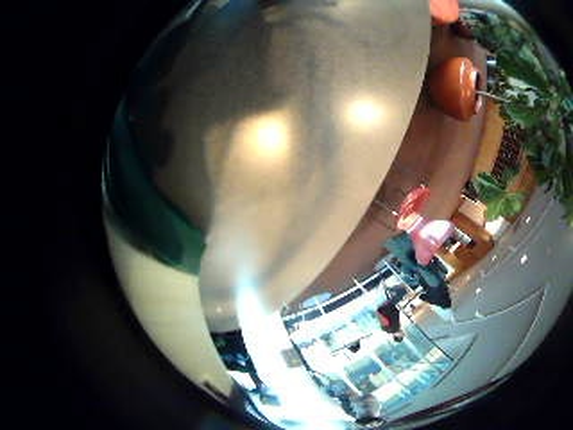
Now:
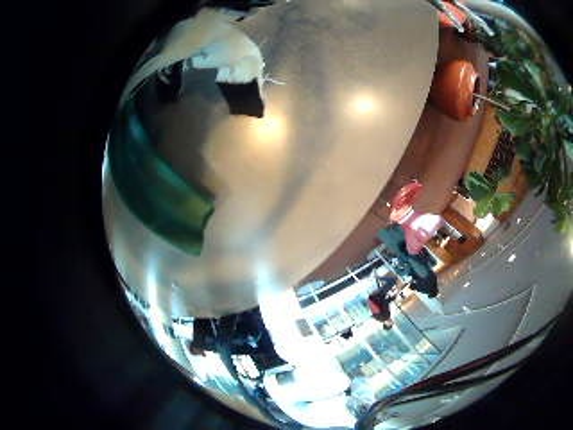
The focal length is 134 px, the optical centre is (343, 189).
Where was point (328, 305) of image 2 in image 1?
[335, 318]
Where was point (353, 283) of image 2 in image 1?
[361, 295]
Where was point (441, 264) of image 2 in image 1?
[452, 271]
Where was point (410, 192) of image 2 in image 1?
[418, 198]
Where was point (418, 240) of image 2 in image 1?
[427, 249]
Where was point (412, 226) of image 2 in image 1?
[421, 234]
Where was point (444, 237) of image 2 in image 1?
[454, 243]
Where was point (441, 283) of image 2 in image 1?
[452, 291]
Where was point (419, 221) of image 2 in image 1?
[428, 228]
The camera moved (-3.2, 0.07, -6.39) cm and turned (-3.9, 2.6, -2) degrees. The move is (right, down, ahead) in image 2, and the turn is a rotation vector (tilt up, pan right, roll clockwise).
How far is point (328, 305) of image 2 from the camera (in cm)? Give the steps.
Match in image 1: (335, 318)
Lens distortion: too large to triangulate
Depth ≈ 243.9 cm
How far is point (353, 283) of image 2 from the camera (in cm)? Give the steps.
Match in image 1: (361, 295)
Lens distortion: too large to triangulate
Depth ≈ 276.1 cm
